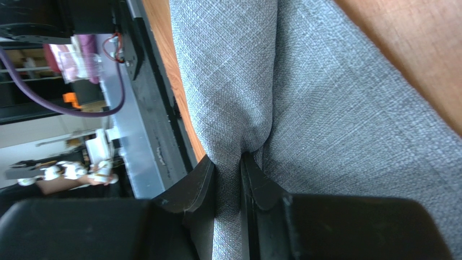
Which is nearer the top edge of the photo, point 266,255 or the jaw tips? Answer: The jaw tips.
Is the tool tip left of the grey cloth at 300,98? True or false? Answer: True.
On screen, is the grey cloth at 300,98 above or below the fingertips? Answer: Above.
